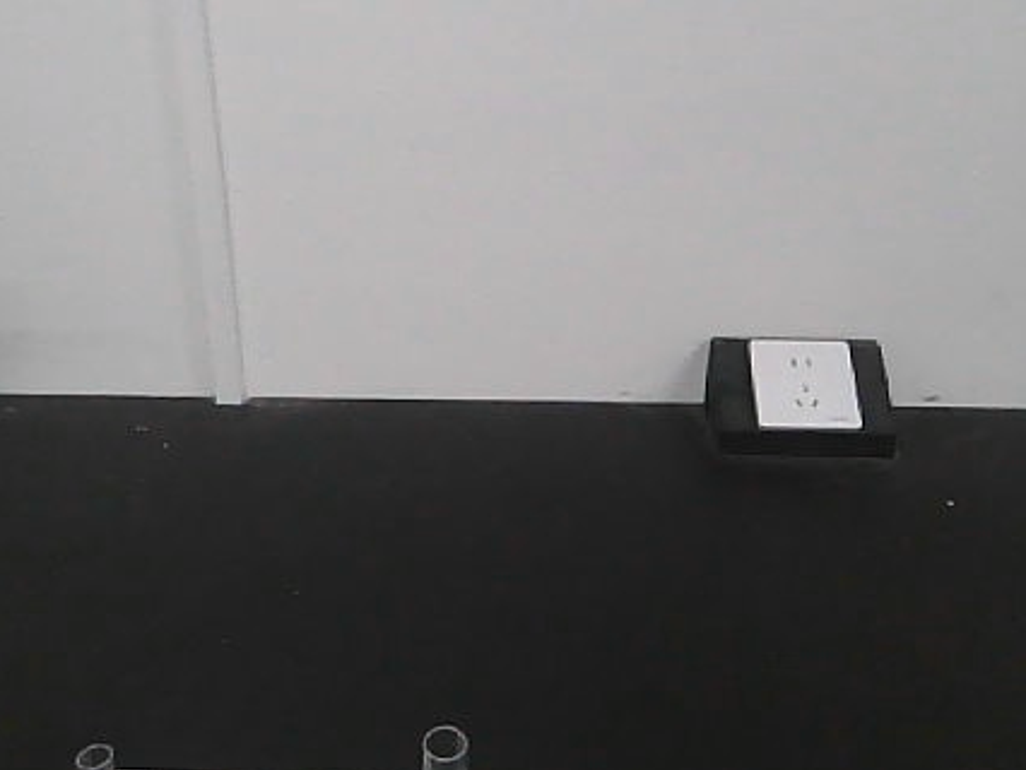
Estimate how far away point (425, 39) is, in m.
0.953
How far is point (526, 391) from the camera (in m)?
1.083
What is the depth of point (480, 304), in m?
1.053
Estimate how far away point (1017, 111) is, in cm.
97.1
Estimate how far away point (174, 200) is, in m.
1.016
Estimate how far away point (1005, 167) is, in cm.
98.9
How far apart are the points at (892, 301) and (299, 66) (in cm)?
54.6
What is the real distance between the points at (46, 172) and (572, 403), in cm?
50.1
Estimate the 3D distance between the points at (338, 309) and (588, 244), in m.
0.230
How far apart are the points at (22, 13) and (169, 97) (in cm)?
13.3
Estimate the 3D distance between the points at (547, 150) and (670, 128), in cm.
10.3
